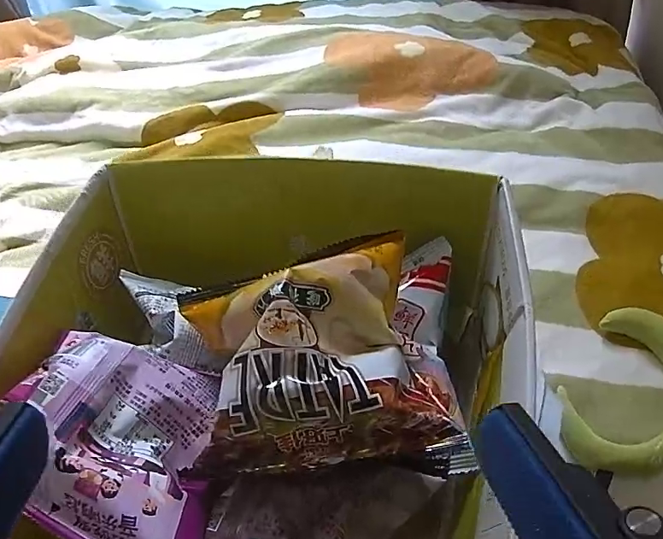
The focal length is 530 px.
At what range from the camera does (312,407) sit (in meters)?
0.197

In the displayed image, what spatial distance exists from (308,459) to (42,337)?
0.160 metres

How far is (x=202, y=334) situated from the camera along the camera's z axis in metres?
0.246

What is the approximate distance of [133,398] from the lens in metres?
0.215

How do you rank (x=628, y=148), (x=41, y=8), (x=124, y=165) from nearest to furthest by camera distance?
1. (x=124, y=165)
2. (x=628, y=148)
3. (x=41, y=8)

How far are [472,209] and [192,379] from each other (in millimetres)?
178

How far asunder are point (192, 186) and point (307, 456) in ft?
0.613

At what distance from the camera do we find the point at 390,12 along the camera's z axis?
1.043 m

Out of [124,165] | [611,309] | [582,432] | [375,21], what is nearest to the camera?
[124,165]

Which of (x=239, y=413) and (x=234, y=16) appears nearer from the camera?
(x=239, y=413)

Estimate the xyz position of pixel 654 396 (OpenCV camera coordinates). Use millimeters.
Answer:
(359, 138, 484)

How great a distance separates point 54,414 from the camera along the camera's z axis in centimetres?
18.8

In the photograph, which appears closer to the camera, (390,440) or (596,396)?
(390,440)

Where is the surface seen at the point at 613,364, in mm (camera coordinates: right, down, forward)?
(316, 105, 516)

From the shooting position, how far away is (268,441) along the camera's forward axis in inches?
7.85

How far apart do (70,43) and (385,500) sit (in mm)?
1332

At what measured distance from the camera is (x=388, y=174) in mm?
296

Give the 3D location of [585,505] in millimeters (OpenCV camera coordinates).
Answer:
(45, 40, 76)

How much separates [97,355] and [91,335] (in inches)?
0.81

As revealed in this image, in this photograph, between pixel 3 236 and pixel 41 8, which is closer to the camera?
pixel 3 236

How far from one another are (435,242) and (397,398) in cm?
12.5

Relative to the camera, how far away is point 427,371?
23.4cm

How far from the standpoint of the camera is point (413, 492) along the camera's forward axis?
0.226 metres
